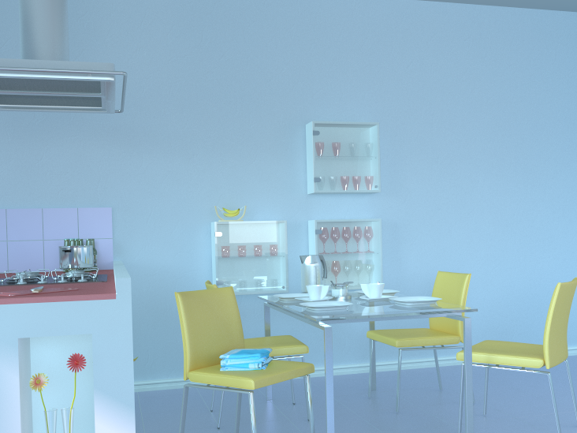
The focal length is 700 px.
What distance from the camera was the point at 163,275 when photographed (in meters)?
4.31

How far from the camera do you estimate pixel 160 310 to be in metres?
4.30

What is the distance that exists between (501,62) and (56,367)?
3704mm

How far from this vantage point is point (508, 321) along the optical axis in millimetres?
4888

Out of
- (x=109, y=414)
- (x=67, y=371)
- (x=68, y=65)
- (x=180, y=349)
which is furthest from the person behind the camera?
(x=180, y=349)

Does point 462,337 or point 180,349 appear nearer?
point 462,337

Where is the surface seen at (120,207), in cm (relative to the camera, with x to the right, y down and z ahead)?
(-101, -5, 426)

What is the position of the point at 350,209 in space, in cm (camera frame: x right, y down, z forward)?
(41, -5, 462)

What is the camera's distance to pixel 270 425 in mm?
3385

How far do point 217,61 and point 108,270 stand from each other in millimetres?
1464

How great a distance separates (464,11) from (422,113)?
0.79m

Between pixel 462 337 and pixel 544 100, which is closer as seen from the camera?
pixel 462 337

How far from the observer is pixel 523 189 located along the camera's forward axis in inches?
195

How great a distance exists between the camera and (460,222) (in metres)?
4.82

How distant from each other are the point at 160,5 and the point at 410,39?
5.44 feet

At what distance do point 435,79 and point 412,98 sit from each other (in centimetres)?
22

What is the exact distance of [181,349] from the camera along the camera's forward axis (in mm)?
4322

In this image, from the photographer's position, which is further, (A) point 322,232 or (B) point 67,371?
(A) point 322,232

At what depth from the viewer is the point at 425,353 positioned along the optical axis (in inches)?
186

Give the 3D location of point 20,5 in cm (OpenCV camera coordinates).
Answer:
(-117, -93, 316)

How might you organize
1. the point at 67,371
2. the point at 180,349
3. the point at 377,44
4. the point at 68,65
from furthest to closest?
the point at 377,44 > the point at 180,349 > the point at 68,65 > the point at 67,371

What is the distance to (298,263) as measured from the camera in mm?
4524

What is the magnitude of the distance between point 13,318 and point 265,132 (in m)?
2.51
